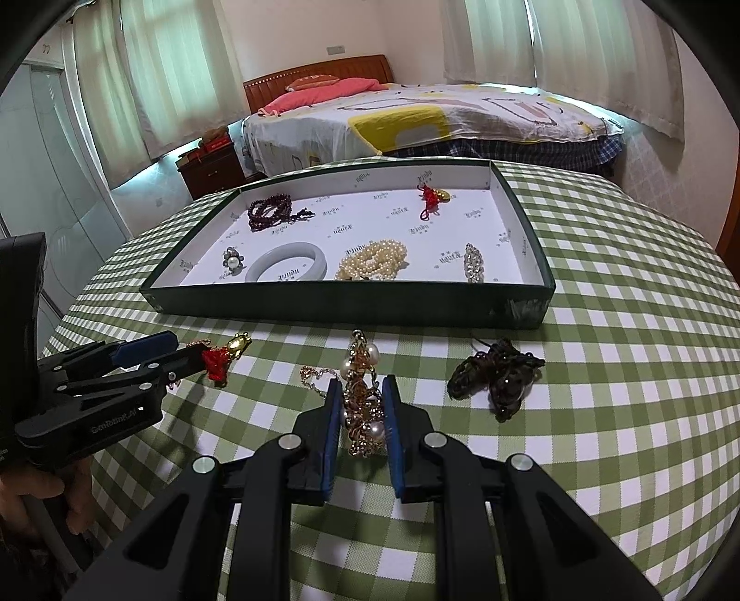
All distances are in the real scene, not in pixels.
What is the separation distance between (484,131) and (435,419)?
2.252ft

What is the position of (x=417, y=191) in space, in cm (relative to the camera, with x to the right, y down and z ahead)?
(6.5, -14.4, 29.5)

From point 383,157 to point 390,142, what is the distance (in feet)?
0.217

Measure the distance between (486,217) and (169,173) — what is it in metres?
2.610

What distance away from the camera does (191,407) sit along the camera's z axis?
0.156 meters

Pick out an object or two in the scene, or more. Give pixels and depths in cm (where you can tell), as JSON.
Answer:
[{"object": "checked cloth", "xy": [625, 370]}, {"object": "green tray", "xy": [352, 303], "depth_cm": 16.3}, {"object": "gold-and-pearl chain", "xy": [363, 398]}]

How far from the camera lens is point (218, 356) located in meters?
0.169

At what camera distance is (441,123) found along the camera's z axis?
474mm

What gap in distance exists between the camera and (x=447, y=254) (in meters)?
0.208

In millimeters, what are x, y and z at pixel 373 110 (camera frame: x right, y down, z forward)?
(29, -459, 503)

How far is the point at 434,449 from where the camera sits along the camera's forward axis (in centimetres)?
7.1

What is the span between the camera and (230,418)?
14.7 cm

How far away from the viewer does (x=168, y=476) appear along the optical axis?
0.123 m

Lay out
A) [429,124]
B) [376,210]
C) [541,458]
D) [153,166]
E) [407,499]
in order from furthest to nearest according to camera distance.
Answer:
[153,166] > [429,124] > [376,210] > [541,458] > [407,499]

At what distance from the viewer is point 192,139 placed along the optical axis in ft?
5.450

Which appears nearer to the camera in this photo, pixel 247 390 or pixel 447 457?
pixel 447 457

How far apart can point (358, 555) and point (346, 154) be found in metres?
0.566

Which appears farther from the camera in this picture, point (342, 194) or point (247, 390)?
point (342, 194)
